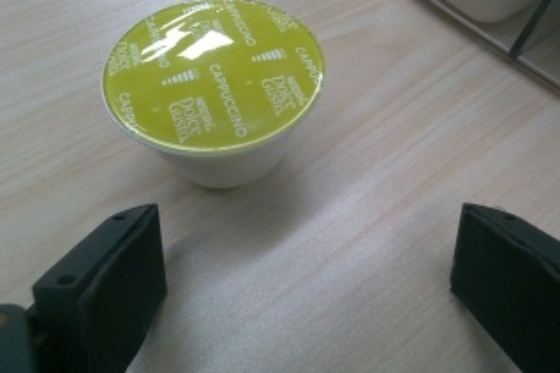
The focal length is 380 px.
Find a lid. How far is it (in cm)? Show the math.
Position in the image: (212, 73)
Endpoints: (103, 75), (321, 75)
Apparent size = 321 - 103 = 218 px
Physical size ~ 5.4 cm
Distance = focal length * physical size / apparent size = 380 * 5.4 / 218 = 9.4 cm
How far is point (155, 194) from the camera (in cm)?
12.1
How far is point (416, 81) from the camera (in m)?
0.145
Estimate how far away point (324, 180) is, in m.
0.123
